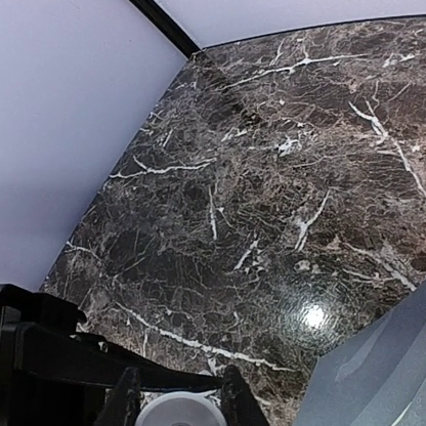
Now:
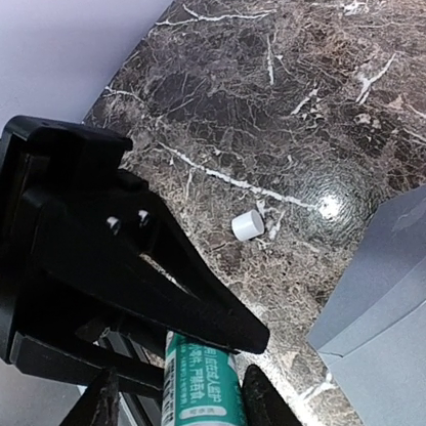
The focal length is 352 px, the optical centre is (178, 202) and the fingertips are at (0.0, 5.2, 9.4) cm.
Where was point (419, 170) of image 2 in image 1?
[362, 309]
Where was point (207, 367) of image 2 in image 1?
out of view
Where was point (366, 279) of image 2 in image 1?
out of view
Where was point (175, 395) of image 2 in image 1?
out of view
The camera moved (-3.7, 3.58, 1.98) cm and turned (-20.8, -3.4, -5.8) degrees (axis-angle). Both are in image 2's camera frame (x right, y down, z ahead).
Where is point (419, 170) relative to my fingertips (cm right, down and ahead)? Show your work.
Same point in image 1: (362, 309)
Lens distortion: too large to triangulate
Depth by eye ≈ 24.0 cm
Right of the camera ≈ 19.6 cm
Down from the camera ≈ -2.6 cm
From the fingertips = (right, down, depth) − fingertips = (19.6, -2.6, 24.0) − (0.0, 5.2, 9.4) = (19.6, -7.8, 14.6) cm
Would the fingertips close on that exact spot? no
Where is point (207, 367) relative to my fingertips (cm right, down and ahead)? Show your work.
Same point in image 1: out of view, so can't triangulate
Depth by eye ≈ 9.1 cm
Right of the camera ≈ 0.8 cm
Down from the camera ≈ 4.6 cm
From the fingertips = (right, down, depth) − fingertips = (0.8, 4.6, 9.1) − (0.0, 5.2, 9.4) = (0.8, -0.6, -0.3) cm
Would the fingertips close on that exact spot? yes
